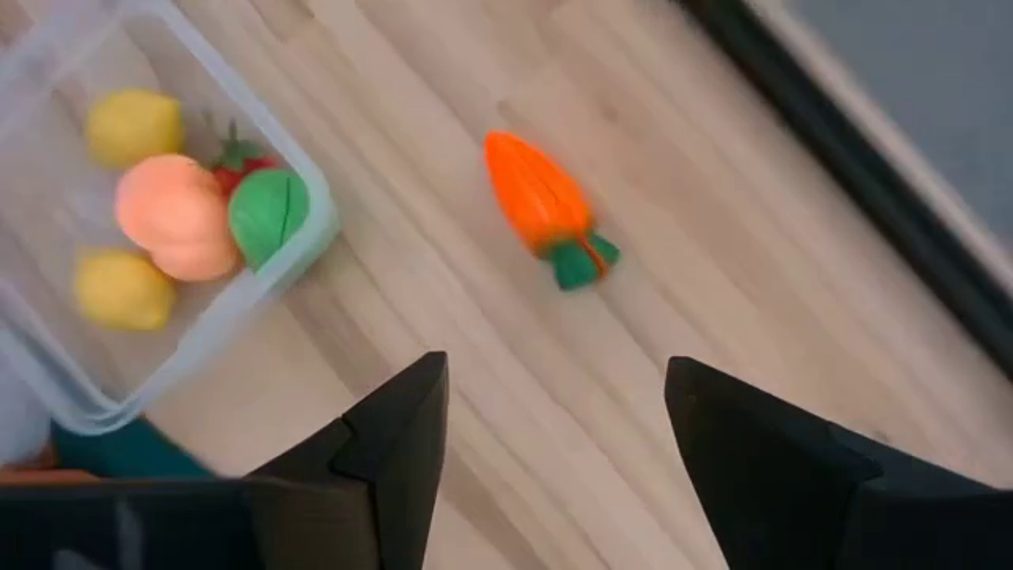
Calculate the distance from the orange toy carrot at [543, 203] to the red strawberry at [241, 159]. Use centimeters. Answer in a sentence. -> The orange toy carrot at [543, 203] and the red strawberry at [241, 159] sit about 16.2 centimeters from each other.
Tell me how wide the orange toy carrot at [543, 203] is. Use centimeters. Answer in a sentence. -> The physical width of the orange toy carrot at [543, 203] comes out to 3.7 centimeters.
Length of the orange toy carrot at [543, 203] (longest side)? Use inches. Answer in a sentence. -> Lengthwise, the orange toy carrot at [543, 203] comes in at around 3.6 inches.
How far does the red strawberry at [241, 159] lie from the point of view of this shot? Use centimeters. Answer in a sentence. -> The estimated depth of the red strawberry at [241, 159] from the camera is 27.3 centimeters.
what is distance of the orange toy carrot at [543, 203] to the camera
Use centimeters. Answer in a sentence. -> The camera is separated from the orange toy carrot at [543, 203] by 25.3 centimeters.
